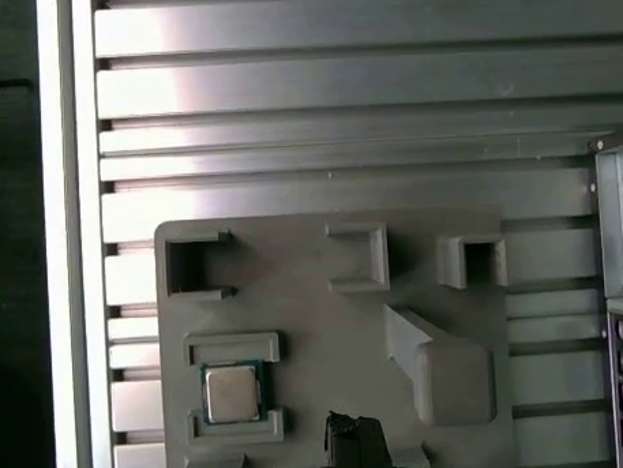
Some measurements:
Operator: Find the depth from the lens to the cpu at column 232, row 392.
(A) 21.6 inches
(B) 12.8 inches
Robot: B
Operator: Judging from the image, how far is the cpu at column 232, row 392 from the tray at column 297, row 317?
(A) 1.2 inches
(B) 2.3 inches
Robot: B
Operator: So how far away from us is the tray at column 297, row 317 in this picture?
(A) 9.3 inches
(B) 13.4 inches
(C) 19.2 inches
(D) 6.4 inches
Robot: B
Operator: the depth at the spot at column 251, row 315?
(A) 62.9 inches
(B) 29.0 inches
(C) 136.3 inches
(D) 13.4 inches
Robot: D
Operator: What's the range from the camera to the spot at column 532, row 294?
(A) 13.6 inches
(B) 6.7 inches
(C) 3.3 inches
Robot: A
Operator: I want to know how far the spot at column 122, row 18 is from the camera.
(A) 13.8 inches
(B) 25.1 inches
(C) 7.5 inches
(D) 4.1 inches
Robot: A
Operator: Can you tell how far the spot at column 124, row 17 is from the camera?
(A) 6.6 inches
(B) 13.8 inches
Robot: B
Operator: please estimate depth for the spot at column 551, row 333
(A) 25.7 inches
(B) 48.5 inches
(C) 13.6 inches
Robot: C
